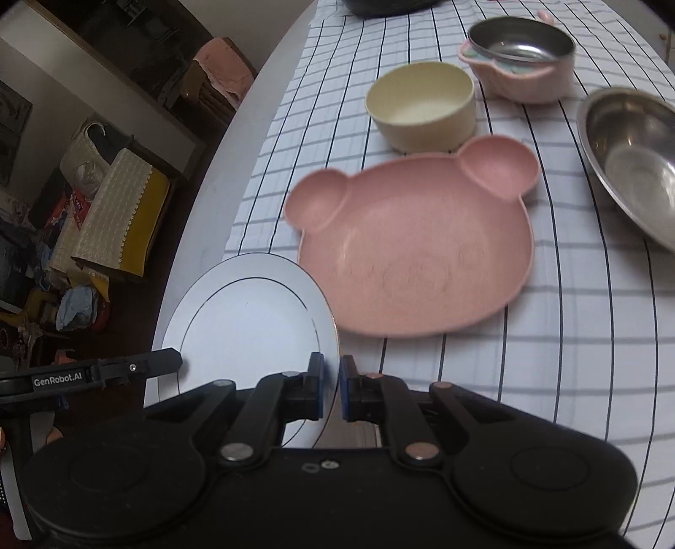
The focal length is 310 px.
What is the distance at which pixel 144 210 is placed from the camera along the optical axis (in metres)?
1.595

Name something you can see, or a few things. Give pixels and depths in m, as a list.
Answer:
- matte pink bear-shaped plate [416, 254]: 0.256 m
- checked tablecloth [569, 338]: 0.178 m
- cream bowl [422, 106]: 0.300 m

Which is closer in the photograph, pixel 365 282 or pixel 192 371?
pixel 192 371

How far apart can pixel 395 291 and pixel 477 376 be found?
0.095 m

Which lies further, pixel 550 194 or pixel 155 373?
pixel 550 194

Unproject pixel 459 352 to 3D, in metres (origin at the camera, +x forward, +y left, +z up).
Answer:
(0.215, -0.094, -0.048)

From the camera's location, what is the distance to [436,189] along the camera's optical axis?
0.256m

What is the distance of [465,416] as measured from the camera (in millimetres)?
68

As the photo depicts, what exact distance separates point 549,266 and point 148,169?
2016mm

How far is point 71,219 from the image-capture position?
1.710 meters

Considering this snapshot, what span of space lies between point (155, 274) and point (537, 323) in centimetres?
191.2

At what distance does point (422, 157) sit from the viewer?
0.249 metres

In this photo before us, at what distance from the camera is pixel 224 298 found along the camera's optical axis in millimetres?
197

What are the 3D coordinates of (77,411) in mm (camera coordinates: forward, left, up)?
(1707, 1988, -976)

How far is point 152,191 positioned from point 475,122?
6.222 ft

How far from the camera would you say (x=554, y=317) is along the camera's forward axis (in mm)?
189

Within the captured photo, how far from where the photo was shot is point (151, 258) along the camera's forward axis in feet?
5.737

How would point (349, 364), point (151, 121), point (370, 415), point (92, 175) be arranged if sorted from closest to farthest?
point (370, 415)
point (349, 364)
point (92, 175)
point (151, 121)
